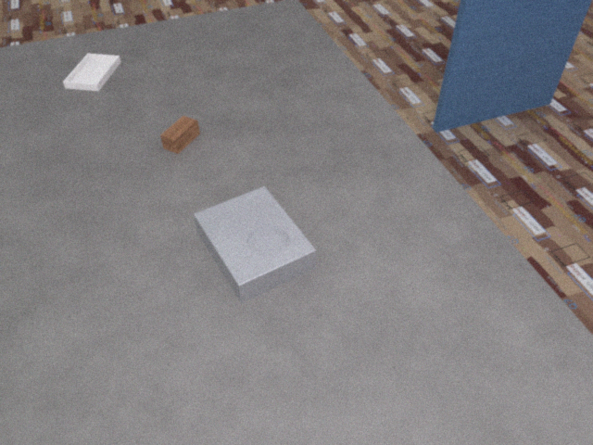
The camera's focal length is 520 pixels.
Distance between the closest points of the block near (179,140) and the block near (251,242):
13.7 cm
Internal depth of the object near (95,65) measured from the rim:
0.8 cm
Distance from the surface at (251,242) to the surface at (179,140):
20.4 cm
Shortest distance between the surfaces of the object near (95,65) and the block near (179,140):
17.1 cm
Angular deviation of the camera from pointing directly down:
44°
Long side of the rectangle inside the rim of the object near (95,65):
7.9 cm
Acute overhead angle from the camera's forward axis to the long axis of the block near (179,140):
29°
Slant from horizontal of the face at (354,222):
0°
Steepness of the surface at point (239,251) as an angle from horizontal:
0°
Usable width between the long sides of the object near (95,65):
4.7 cm
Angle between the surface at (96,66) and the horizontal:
0°
